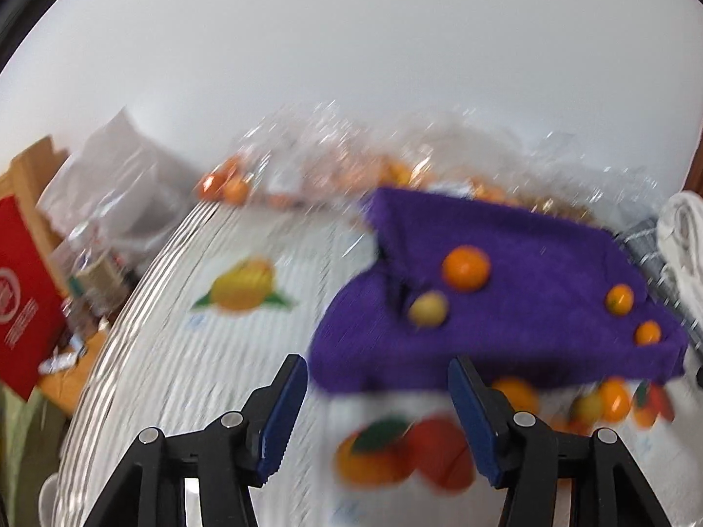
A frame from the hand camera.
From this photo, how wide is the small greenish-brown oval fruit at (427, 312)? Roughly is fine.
~28 millimeters.
